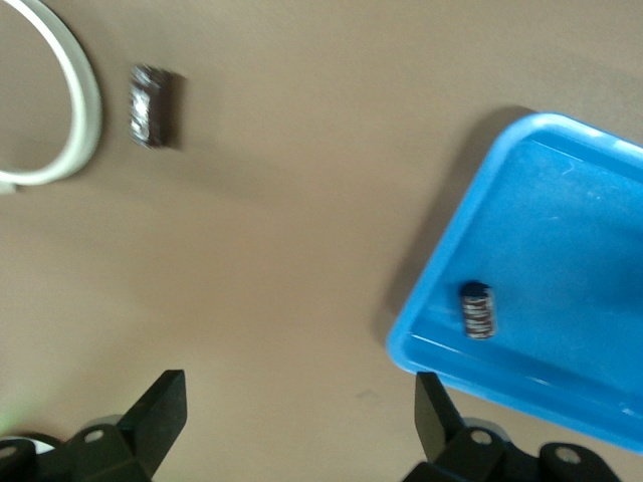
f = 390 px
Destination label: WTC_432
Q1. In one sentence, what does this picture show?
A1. It shows a gripper's view of a tan surface with a blue tray, two small dark items and part of a white ring.

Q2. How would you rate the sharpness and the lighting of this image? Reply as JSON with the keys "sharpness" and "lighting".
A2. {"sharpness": "slightly soft", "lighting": "bright enough to see clearly, with soft shadows"}

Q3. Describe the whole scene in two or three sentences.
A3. A blue tray with a small dark cylindrical item in it sits on a plain tan surface at the right. Another small dark, shiny item lies on the surface at the upper left, beside part of a white ring-shaped object. Two black gripper fingers reach in from the bottom edge.

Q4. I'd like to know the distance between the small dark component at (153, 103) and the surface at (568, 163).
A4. 34.1cm.

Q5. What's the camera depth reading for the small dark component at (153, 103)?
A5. 30.9cm.

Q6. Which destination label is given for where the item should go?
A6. The destination label is WTC_432.

